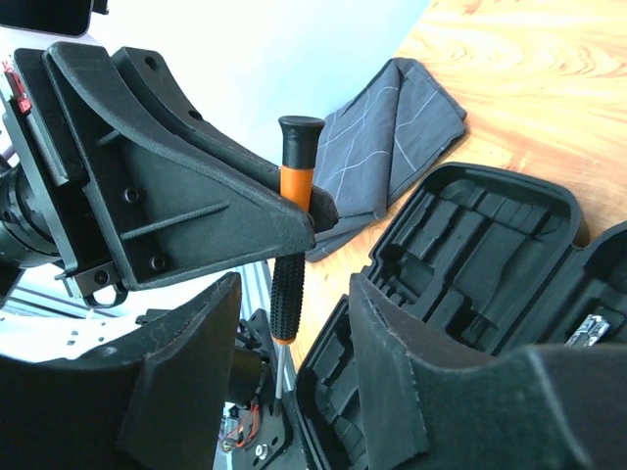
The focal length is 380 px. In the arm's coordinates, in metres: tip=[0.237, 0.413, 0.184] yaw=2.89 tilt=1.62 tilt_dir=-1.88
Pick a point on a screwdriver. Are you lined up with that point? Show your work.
Screwdriver: pixel (301, 129)
Spot straight below the gripper: (294, 282)
Error right in the image ≈ 0.044 m
Error up in the image ≈ 0.020 m
Image right, in the arm's axes = (cos(yaw), sin(yaw)) = (cos(2.89), sin(2.89)) = (-0.969, 0.249)
Image up, in the arm's axes = (-sin(yaw), cos(yaw)) = (-0.249, -0.969)
Move = error right × image right + error up × image up = 0.044 × (-0.969, 0.249) + 0.020 × (-0.249, -0.969) = (-0.048, -0.008) m
New position = tip + move = (0.237, 0.413) + (-0.048, -0.008) = (0.189, 0.405) m
Distance to move = √((-0.048)² + (-0.008)²) = 0.049 m
Lined up (within 0.02 m)? 0.049 ≥ 0.02, so no
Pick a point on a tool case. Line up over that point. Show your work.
Tool case: pixel (484, 255)
Spot straight below the gripper: (294, 282)
Error right in the image ≈ 0.021 m
Error up in the image ≈ 0.085 m
Image right, in the arm's axes = (cos(yaw), sin(yaw)) = (cos(2.89), sin(2.89)) = (-0.969, 0.249)
Image up, in the arm's axes = (-sin(yaw), cos(yaw)) = (-0.249, -0.969)
Move = error right × image right + error up × image up = 0.021 × (-0.969, 0.249) + 0.085 × (-0.249, -0.969) = (-0.042, -0.077) m
New position = tip + move = (0.237, 0.413) + (-0.042, -0.077) = (0.195, 0.336) m
Distance to move = √((-0.042)² + (-0.077)²) = 0.088 m
Lined up already (within 0.02 m)? 0.088 ≥ 0.02, so no
